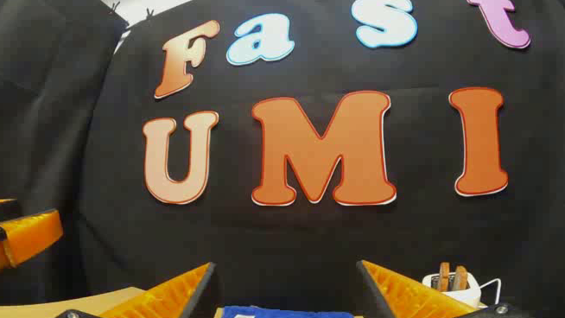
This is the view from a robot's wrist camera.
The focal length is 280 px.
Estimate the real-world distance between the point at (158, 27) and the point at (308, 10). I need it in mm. 704mm
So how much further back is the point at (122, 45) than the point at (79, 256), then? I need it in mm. 301mm
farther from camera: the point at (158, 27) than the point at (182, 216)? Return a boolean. true
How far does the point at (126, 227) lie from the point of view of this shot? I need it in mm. 776mm
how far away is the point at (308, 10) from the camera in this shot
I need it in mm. 797mm
